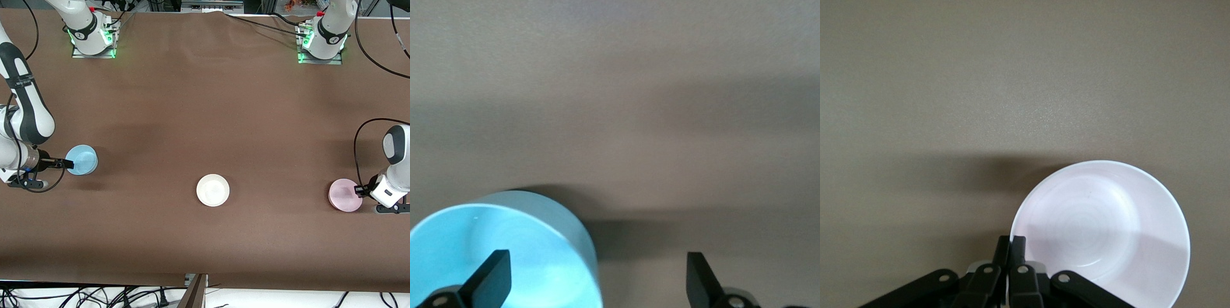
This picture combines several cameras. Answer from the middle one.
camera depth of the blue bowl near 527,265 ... 0.21 m
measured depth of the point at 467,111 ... 0.19 m
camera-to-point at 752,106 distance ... 0.17 m
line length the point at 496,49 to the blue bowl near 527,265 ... 0.14 m
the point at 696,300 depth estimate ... 0.13 m
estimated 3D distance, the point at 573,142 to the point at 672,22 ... 0.09 m
